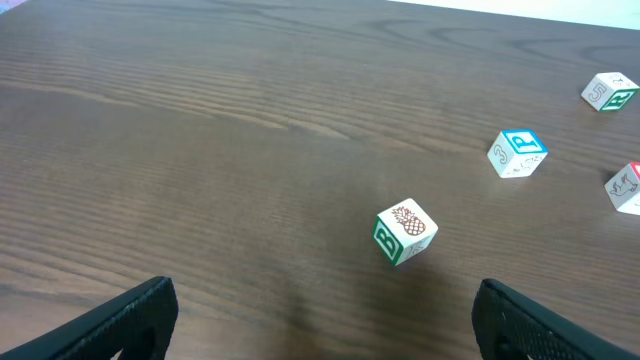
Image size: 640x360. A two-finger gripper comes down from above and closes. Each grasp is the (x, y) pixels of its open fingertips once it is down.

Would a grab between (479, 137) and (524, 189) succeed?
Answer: Yes

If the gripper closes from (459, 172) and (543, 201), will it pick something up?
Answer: No

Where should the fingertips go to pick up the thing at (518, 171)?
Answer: [[491, 133], [532, 190]]

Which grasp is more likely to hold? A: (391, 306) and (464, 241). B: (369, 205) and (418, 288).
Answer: B

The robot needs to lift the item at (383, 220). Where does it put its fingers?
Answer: [[370, 210], [430, 274]]

